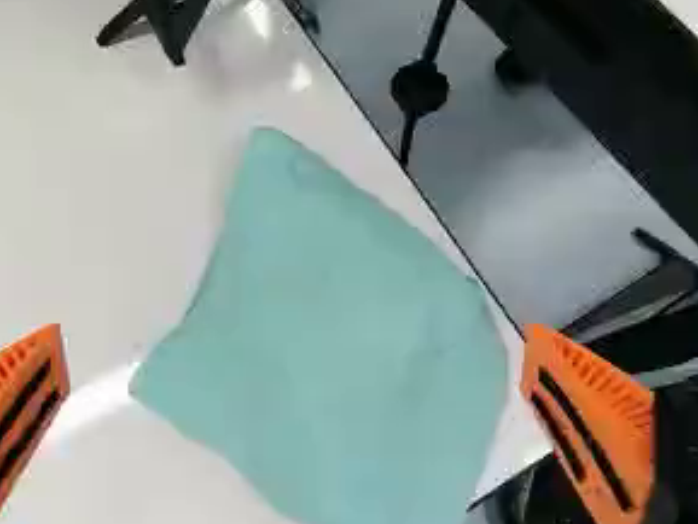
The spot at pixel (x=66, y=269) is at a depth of 15 inches.
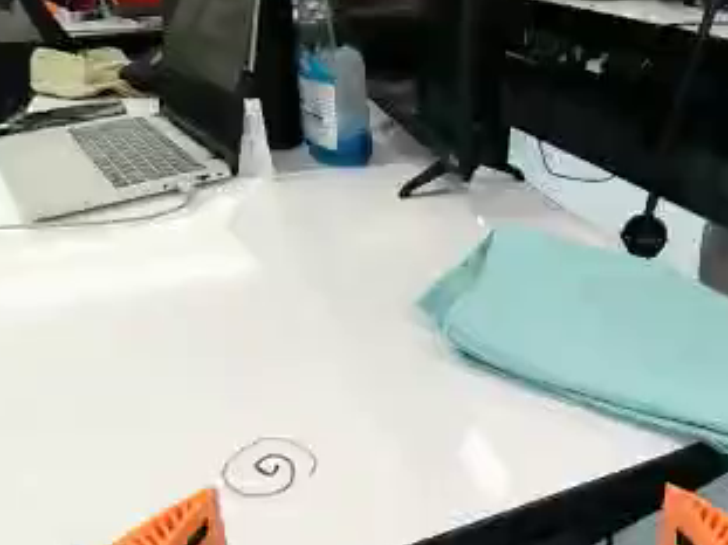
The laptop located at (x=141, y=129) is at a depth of 34 inches.
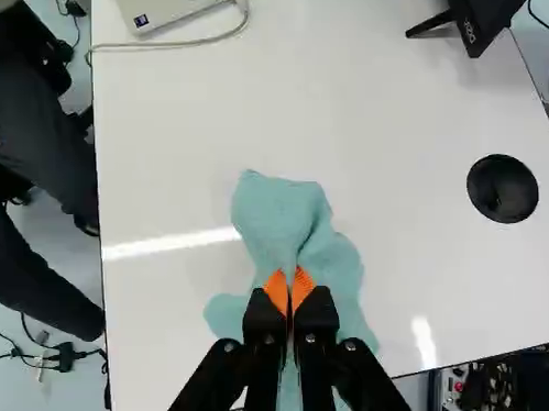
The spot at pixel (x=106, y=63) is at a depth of 15 inches.
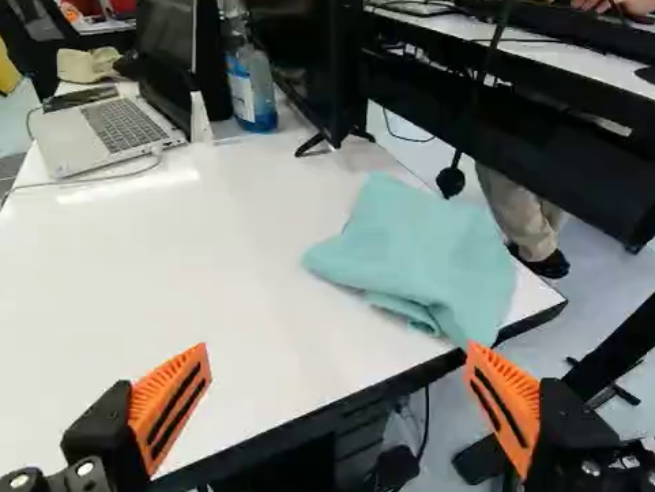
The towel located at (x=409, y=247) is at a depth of 15 inches.
